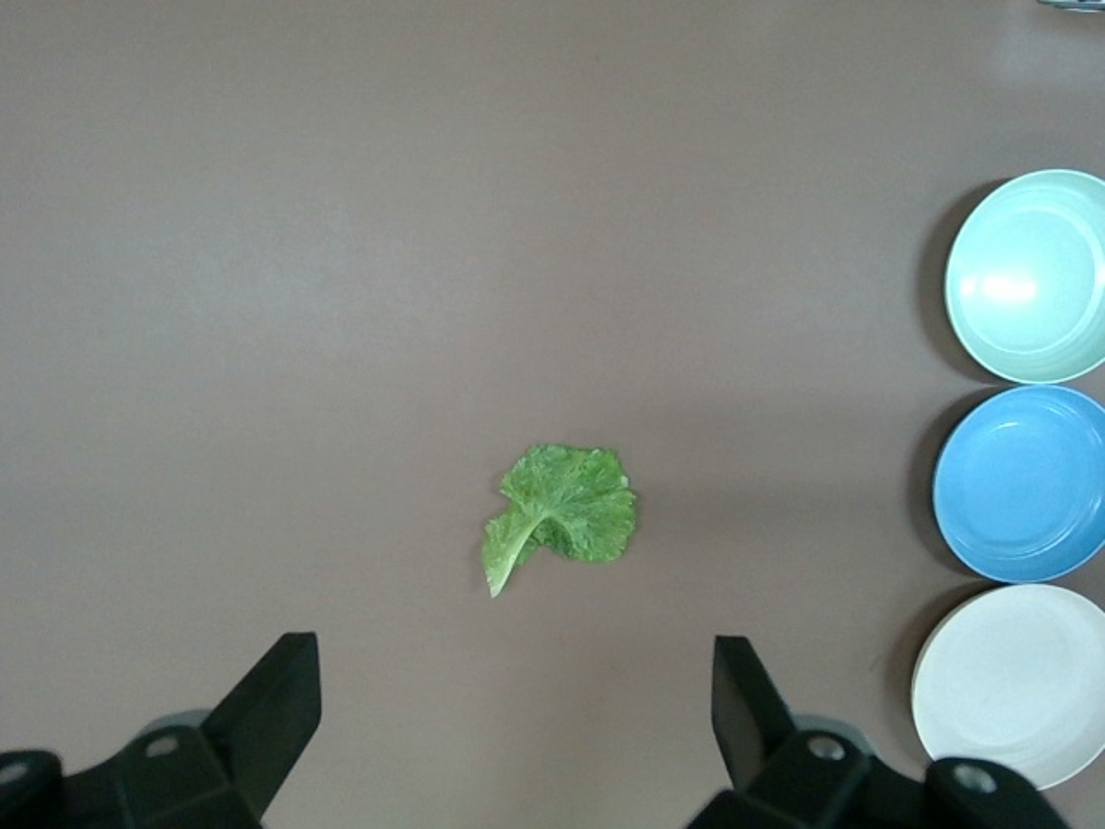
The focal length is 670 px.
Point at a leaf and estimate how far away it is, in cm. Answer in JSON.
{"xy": [570, 493], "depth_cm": 63.9}
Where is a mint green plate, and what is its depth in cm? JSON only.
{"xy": [1026, 263], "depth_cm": 63.7}
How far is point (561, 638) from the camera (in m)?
0.672
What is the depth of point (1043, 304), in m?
0.643
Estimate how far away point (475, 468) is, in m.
0.646
